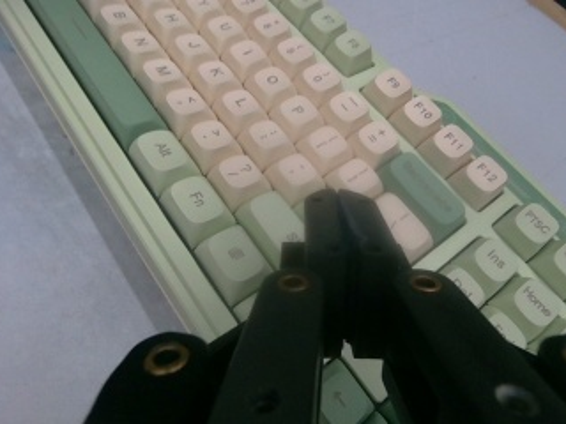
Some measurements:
1. Given the keyboard at (239,106) and the spot at pixel (290,327), return the one farther from the camera.
Options: the keyboard at (239,106) | the spot at pixel (290,327)
the keyboard at (239,106)
2. What's the camera depth reading for the spot at pixel (402,45)?
Options: 26 cm | 17 cm
26 cm
3. Please report the distance between the lens and the spot at pixel (395,205).
Options: 46 cm | 21 cm | 31 cm | 14 cm
14 cm
4. By how much does the camera's distance to the spot at pixel (372,227) exceed its distance to the spot at pixel (135,389)?
Options: 3 cm | 6 cm | 2 cm
3 cm
5. I'd like the distance from the camera to the spot at pixel (184,225).
Options: 13 cm | 38 cm | 7 cm | 22 cm
13 cm
